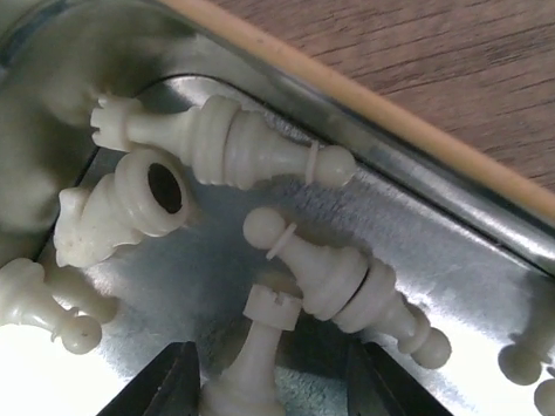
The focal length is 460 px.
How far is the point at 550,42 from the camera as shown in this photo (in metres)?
0.099

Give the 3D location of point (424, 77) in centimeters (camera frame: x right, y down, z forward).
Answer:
(3.2, -2.9, 10.1)

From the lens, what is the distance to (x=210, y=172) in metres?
0.088

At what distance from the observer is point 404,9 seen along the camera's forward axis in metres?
0.101

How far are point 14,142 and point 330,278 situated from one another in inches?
2.47

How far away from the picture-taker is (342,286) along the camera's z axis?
9.1 cm

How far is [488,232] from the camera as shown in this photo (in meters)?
0.096

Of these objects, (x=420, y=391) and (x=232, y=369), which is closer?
(x=420, y=391)

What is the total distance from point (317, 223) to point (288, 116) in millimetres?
24

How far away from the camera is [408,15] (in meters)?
0.101

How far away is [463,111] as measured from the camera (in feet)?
0.330

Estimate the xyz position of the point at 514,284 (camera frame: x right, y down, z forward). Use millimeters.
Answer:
(50, 16, 97)

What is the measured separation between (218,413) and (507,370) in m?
0.062

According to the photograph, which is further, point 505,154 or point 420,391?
point 505,154

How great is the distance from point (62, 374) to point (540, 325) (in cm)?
10.8

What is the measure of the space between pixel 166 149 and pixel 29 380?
0.222ft

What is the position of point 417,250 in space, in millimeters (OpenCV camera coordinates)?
(30, 9, 99)

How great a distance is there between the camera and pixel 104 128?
90 mm

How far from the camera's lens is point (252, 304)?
9.7 centimetres

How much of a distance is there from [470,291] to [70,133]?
89 millimetres
